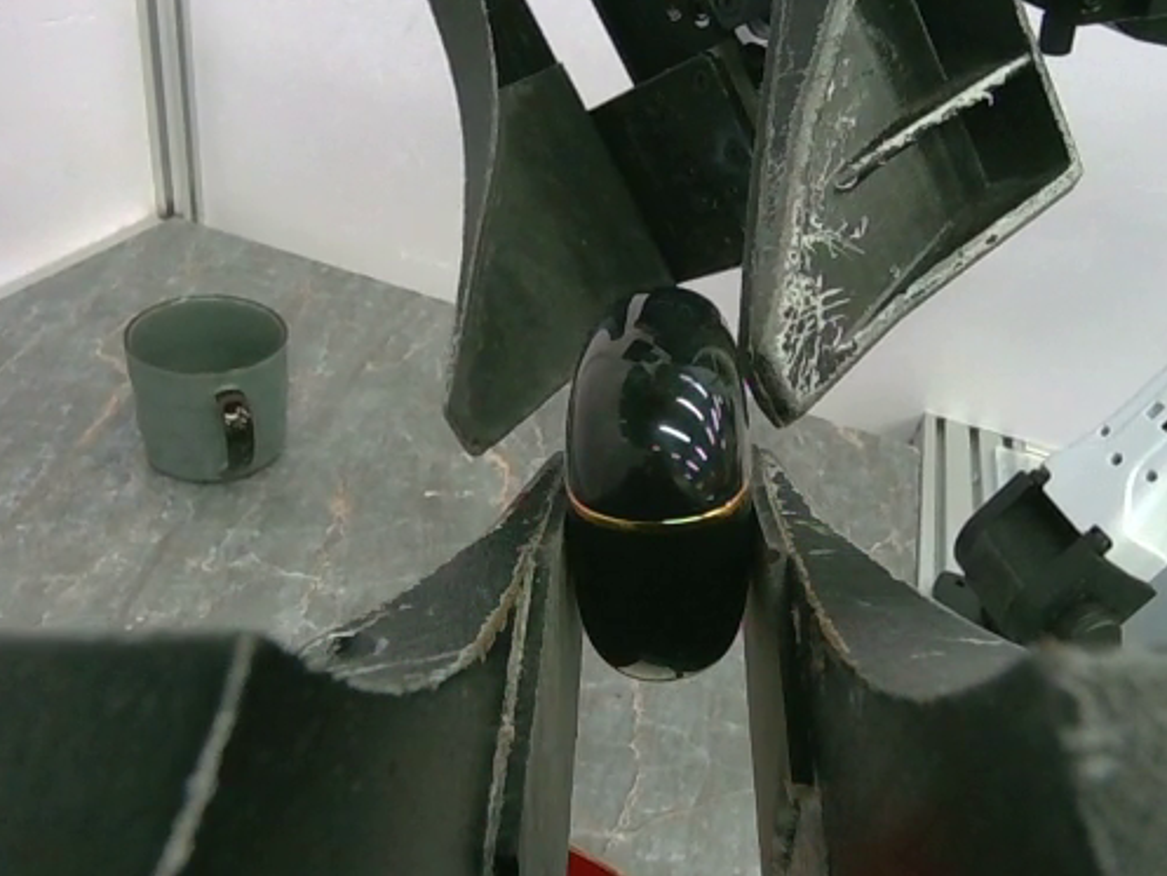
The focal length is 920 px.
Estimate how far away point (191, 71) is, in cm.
81.5
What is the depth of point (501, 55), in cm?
21.1
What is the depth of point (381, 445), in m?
0.632
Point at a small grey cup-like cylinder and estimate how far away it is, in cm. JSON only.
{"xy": [186, 412], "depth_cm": 52.6}
